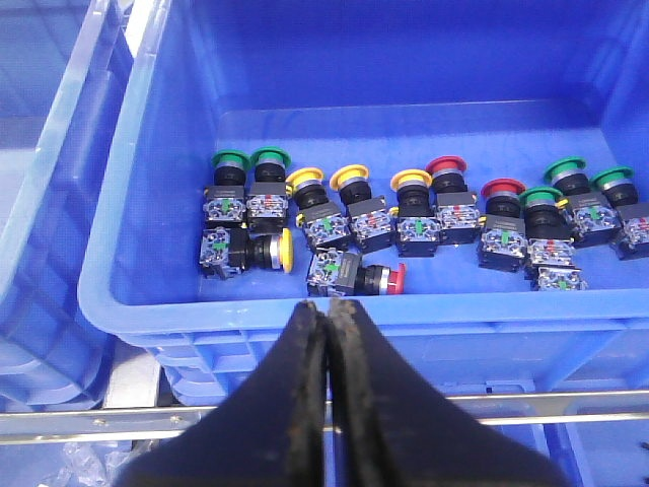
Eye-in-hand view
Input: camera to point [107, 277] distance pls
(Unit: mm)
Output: 256
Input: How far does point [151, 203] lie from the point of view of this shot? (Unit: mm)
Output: 322
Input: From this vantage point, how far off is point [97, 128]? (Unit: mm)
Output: 346
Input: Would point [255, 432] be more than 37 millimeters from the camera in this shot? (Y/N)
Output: Y.
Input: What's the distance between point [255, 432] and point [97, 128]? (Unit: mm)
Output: 329
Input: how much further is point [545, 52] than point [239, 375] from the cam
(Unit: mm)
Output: 164
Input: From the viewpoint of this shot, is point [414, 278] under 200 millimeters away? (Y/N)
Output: N.
